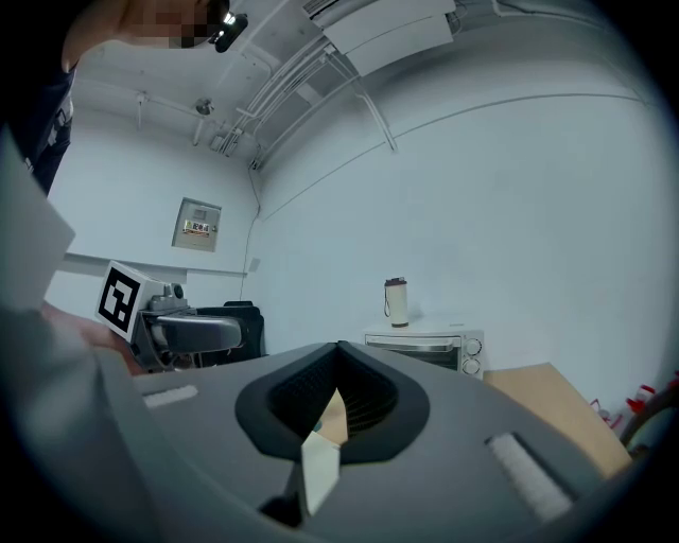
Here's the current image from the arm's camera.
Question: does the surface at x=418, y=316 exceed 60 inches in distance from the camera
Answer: No

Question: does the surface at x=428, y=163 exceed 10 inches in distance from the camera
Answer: Yes

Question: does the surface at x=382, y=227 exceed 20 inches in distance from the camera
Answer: Yes

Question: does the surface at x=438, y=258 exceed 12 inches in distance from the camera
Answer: Yes

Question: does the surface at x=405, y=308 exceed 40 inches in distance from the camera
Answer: No

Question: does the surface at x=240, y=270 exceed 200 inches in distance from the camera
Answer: No

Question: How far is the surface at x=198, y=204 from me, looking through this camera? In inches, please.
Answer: 56 inches

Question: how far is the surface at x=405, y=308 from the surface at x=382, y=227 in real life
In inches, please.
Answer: 20 inches

